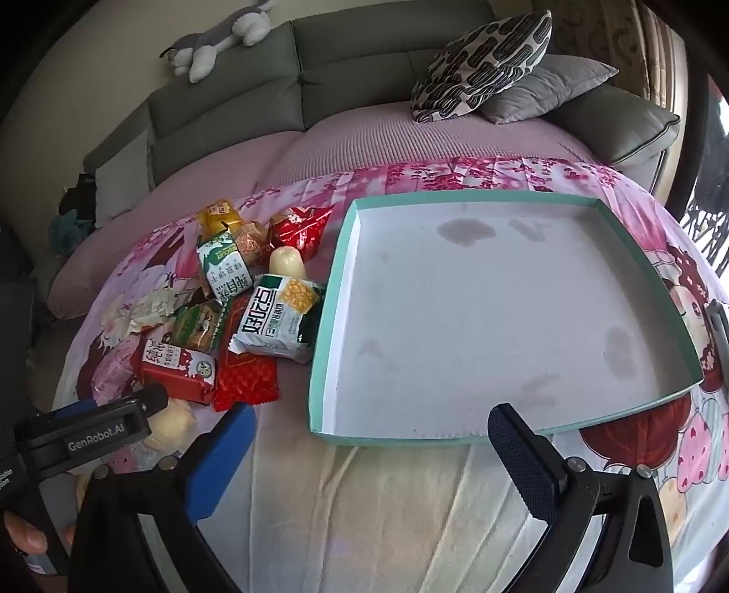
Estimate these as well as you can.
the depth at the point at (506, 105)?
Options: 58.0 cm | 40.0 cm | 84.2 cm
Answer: 40.0 cm
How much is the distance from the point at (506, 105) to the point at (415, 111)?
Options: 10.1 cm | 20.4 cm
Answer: 20.4 cm
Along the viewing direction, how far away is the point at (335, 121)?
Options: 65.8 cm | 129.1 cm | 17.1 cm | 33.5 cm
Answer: 65.8 cm
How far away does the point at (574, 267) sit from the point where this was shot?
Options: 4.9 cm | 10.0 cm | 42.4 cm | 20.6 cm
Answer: 20.6 cm
